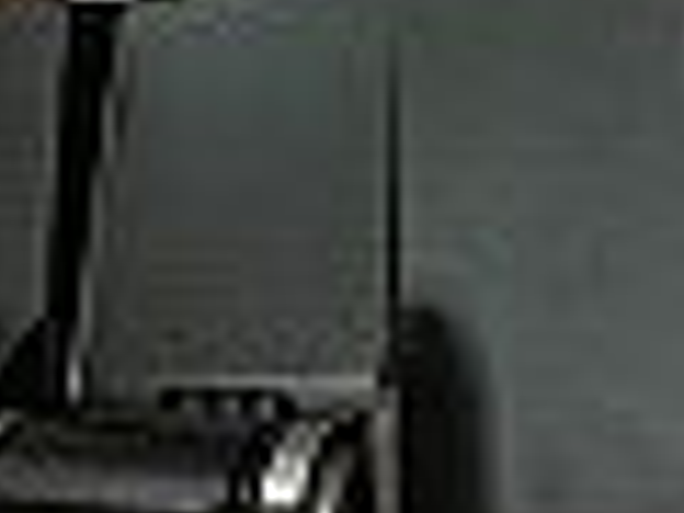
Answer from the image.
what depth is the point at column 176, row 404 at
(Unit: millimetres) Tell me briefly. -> The point at column 176, row 404 lies at roughly 494 mm from the camera.
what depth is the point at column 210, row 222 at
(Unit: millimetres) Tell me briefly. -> The point at column 210, row 222 lies at roughly 537 mm from the camera.
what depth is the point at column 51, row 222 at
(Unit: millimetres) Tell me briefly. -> The point at column 51, row 222 lies at roughly 549 mm from the camera.
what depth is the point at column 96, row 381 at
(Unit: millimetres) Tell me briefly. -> The point at column 96, row 381 lies at roughly 535 mm from the camera.
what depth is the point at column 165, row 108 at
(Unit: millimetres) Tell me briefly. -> The point at column 165, row 108 lies at roughly 563 mm from the camera.
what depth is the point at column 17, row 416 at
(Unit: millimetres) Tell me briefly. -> The point at column 17, row 416 lies at roughly 452 mm from the camera.
